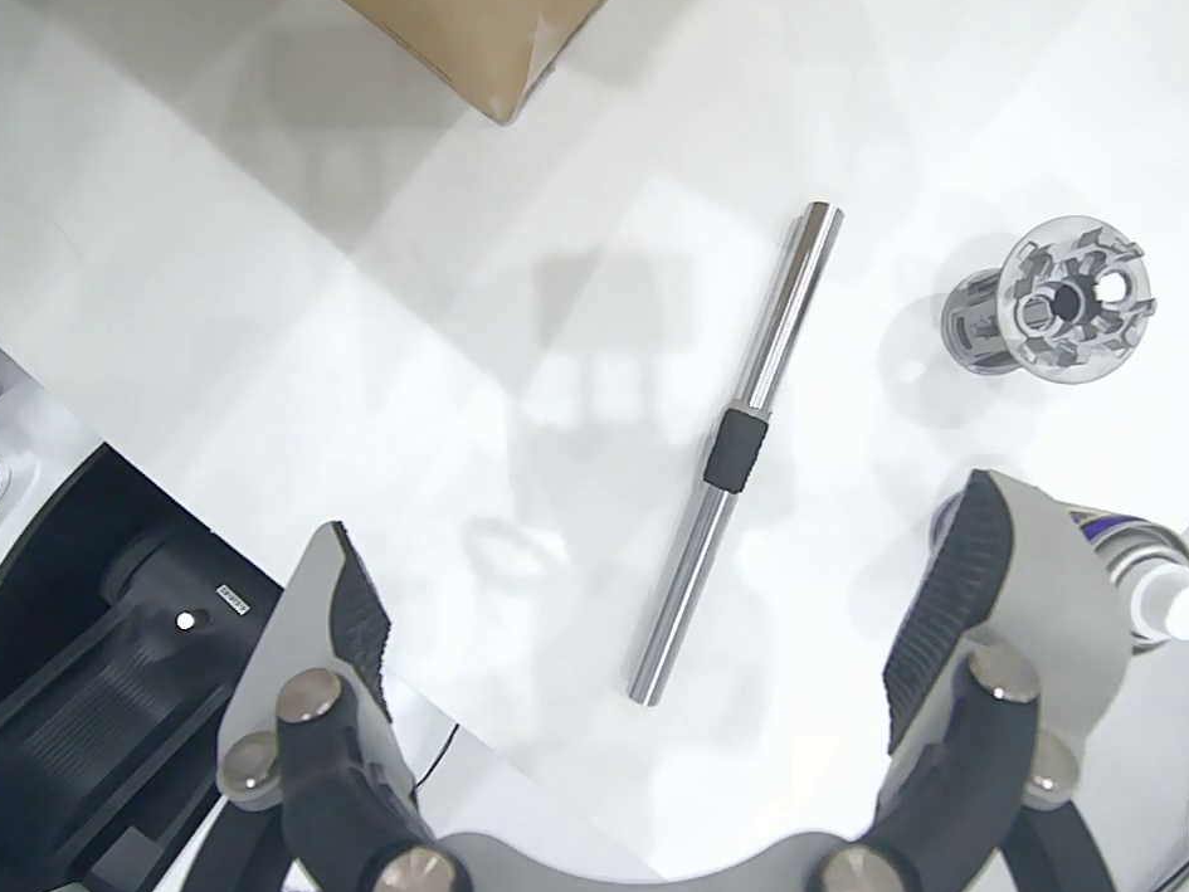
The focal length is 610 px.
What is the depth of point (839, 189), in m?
0.257
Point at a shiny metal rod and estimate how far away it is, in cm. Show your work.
Position in the image: (737, 444)
Opposite edges: (641, 704), (824, 203)
Size in pixels = sqrt((824 - 641)^2 + (704 - 203)^2) = 533 px
Physical size: about 22.7 cm
Distance from the camera = focal length * physical size / size in pixels = 610 * 22.7 / 533 = 26.0 cm
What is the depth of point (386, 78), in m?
0.249
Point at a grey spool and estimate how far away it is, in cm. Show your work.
Position in the image: (1043, 311)
Opposite edges: (976, 373), (1141, 249)
Size in pixels = sqrt((1141 - 976)^2 + (373 - 249)^2) = 206 px
Physical size: about 7.5 cm
Distance from the camera = focal length * physical size / size in pixels = 610 * 7.5 / 206 = 22.2 cm
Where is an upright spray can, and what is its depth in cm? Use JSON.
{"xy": [1150, 583], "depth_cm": 16.8}
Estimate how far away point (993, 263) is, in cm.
26.2
